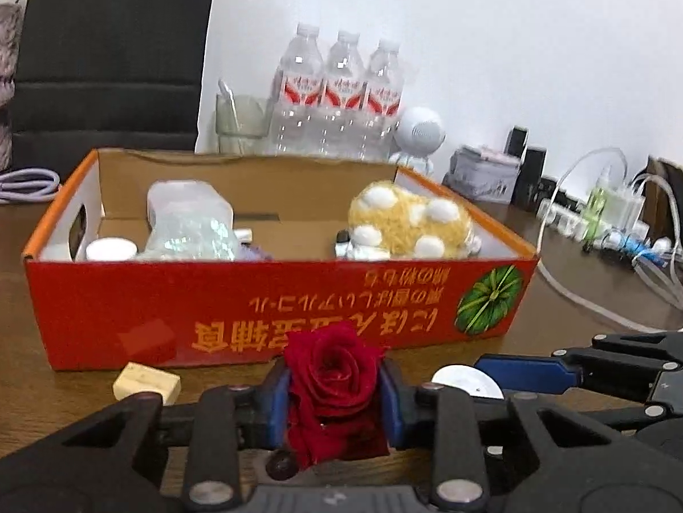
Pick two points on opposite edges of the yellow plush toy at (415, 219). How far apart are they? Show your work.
True size ≈ 9.5 cm
Edges: (348, 221), (470, 219)
Size in the image = √((470 − 348)² + (221 − 219)²) = 122 px
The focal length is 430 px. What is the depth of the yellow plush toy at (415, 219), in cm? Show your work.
Distance from the camera = focal length × true size / size in the image = 430 × 9.5 / 122 = 33.5 cm
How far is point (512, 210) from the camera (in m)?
0.678
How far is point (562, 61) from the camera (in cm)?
68.0
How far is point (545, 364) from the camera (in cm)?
18.3
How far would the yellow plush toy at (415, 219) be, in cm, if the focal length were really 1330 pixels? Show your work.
Distance from the camera = focal length × true size / size in the image = 1330 × 9.5 / 122 = 103.6 cm
